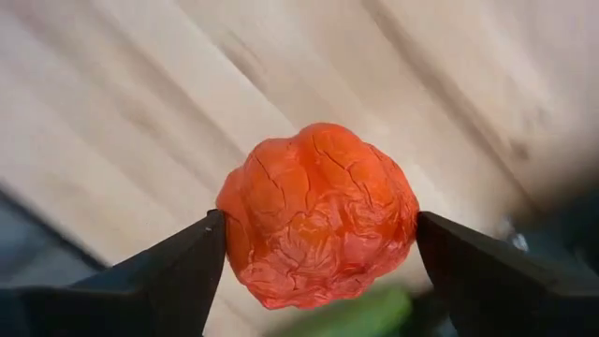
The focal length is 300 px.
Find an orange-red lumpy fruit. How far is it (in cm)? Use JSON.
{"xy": [318, 215], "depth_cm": 9.3}
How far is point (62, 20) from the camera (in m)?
0.213
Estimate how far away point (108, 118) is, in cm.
23.9
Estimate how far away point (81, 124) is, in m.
0.244
